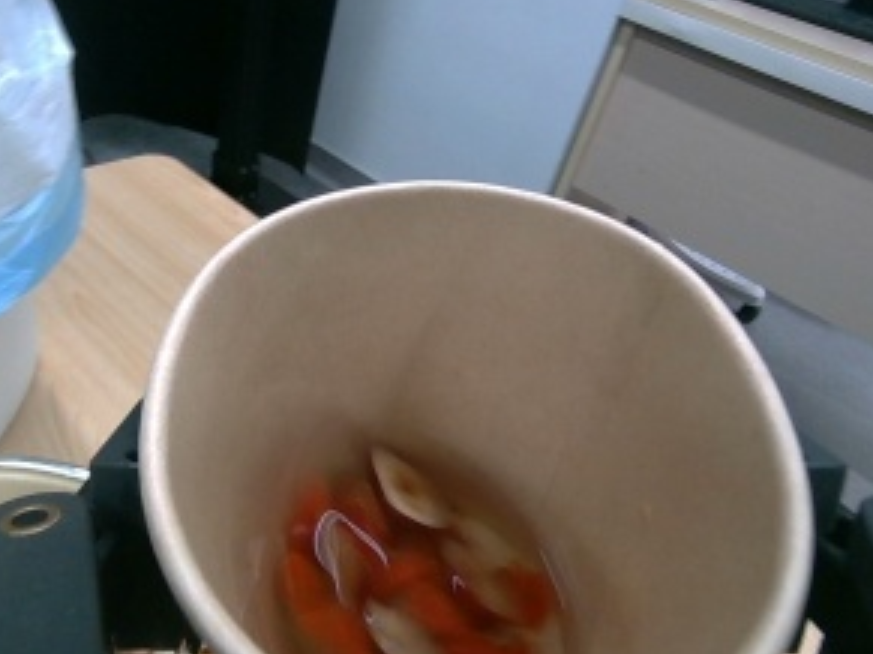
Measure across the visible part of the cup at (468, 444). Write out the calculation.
Physical size ~ 7.1 cm
Endpoints: (142, 444), (796, 444)
Apparent size = 796 - 142 = 654 px
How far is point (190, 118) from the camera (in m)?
1.622
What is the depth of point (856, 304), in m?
1.197
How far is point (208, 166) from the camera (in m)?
1.822
